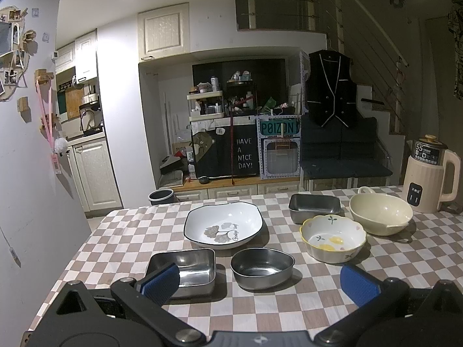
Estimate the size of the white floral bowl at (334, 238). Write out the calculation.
True size ≈ 14.1 cm
Opposite edges: (302, 238), (366, 238)
Size in the image = 366 − 302 = 64 px
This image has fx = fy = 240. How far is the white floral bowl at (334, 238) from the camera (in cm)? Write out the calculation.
Distance = focal length × true size / size in the image = 240 × 14.1 / 64 = 52.9 cm
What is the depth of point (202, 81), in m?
2.13
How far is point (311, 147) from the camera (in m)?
2.07
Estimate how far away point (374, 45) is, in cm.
174.2
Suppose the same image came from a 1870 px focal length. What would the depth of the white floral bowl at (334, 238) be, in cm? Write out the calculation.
Distance = focal length × true size / size in the image = 1870 × 14.1 / 64 = 412.0 cm
